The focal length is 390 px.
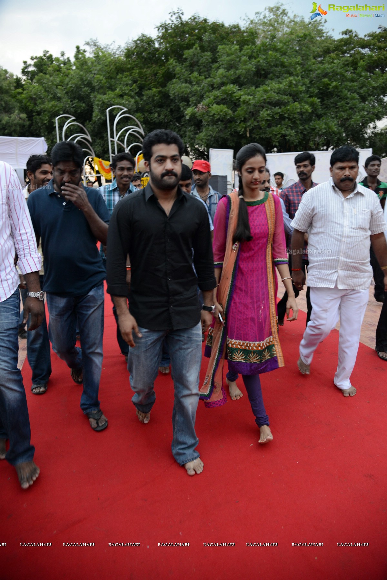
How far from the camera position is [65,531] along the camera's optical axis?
207cm

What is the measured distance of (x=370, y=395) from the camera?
3377mm

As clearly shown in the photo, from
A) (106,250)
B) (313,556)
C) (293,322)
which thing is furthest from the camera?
(293,322)

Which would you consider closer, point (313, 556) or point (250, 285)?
point (313, 556)

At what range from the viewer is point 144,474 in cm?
247

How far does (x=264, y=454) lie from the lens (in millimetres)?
2643

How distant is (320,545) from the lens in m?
1.99

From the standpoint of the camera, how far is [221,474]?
8.07ft

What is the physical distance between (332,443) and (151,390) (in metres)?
1.33

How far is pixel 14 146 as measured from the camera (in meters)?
12.6

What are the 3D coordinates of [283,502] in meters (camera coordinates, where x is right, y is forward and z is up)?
(0.52, 2.24, -1.21)

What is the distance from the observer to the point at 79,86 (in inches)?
810

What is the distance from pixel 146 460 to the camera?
2.60 meters

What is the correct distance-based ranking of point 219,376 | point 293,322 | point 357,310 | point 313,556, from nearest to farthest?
point 313,556
point 219,376
point 357,310
point 293,322

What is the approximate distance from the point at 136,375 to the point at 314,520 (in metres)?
1.30

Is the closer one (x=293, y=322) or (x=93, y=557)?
(x=93, y=557)

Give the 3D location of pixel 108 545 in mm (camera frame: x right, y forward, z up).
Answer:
(-434, 1993, -1300)

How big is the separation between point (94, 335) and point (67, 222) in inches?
33.0

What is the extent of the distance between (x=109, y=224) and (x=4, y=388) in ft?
3.68

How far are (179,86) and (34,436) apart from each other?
17818mm

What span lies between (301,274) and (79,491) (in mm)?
2539

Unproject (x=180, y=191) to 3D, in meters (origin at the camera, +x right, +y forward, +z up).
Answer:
(-0.08, 2.35, 0.59)
